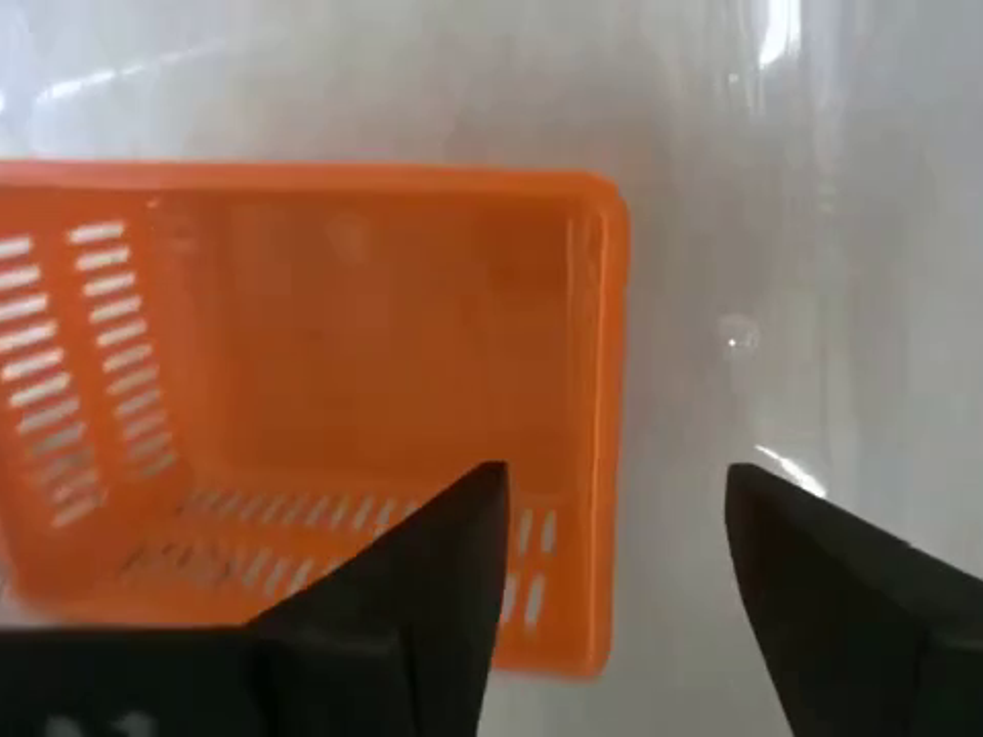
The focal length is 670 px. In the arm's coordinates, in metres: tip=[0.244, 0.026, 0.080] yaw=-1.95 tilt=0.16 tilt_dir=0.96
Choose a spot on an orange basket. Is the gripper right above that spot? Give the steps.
Orange basket: at (287, 389)
Going straight down, the gripper lands at: (642, 349)
Offset right in the picture ≈ -0.111 m
Offset up in the picture ≈ -0.016 m
Picture right, in the arm's axes = (cos(yaw), sin(yaw)) = (cos(-1.95), sin(-1.95)) = (-0.370, -0.929)
Picture up, in the arm's axes = (-sin(yaw), cos(yaw)) = (0.929, -0.370)
Move = offset right × picture right + offset up × picture up = -0.111 × (-0.370, -0.929) + (-0.016) × (0.929, -0.370) = (0.026, 0.109) m
New position = tip + move = (0.244, 0.026) + (0.026, 0.109) = (0.270, 0.135) m
Length of the move = √(0.026² + 0.109²) = 0.112 m
Lined up (within 0.02 m)? 0.112 ≥ 0.02, so no
